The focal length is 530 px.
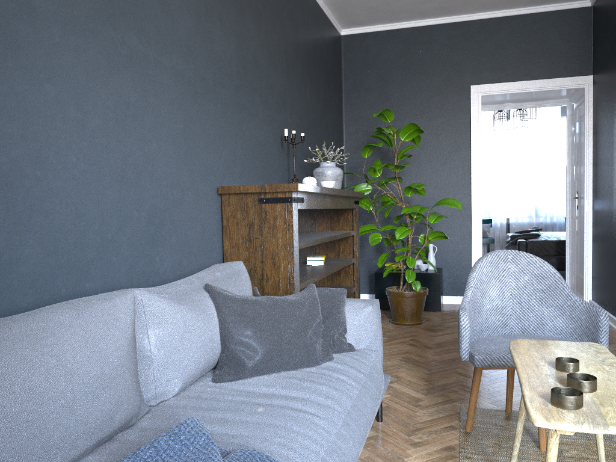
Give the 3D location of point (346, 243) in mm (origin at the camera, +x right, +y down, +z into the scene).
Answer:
(333, 38, 4574)

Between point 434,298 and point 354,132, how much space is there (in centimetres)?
202

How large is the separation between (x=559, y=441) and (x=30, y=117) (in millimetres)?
2408

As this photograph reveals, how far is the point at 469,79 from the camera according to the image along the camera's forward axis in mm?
5535

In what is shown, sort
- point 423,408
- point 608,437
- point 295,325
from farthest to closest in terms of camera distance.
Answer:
point 423,408
point 608,437
point 295,325

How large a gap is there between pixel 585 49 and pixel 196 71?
4268mm

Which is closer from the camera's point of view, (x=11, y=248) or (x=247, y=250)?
(x=11, y=248)

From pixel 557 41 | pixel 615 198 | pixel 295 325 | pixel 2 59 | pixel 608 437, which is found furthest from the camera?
pixel 557 41

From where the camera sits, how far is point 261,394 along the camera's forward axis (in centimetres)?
179

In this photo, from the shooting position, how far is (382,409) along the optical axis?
2731 millimetres

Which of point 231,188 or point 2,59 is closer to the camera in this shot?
point 2,59

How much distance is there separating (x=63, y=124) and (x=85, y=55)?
0.29m

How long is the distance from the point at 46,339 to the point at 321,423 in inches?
31.9

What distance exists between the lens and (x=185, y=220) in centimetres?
256

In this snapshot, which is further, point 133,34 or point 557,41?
point 557,41

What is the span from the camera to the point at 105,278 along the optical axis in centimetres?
199

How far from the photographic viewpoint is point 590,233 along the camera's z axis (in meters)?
5.27

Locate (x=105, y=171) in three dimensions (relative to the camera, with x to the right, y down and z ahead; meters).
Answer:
(-0.76, -0.26, 1.99)

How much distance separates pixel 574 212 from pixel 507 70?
1.87 m

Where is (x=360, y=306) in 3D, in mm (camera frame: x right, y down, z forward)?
(241, 310, 2473)

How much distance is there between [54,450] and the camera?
1185 millimetres

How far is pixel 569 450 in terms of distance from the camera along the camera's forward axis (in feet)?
7.29

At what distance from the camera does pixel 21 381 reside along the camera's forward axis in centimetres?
114
